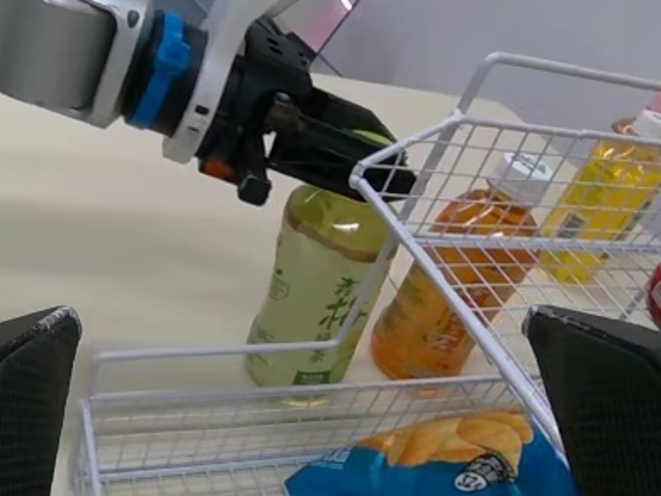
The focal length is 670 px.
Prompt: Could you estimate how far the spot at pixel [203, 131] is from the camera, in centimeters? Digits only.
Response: 27.9

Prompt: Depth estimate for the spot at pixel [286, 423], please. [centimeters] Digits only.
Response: 37.0

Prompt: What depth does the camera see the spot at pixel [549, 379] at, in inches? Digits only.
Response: 4.0

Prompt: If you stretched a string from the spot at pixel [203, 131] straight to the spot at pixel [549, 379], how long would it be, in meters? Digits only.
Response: 0.209

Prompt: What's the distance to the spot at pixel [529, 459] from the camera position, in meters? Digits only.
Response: 0.248

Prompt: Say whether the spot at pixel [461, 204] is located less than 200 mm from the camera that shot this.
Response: No.

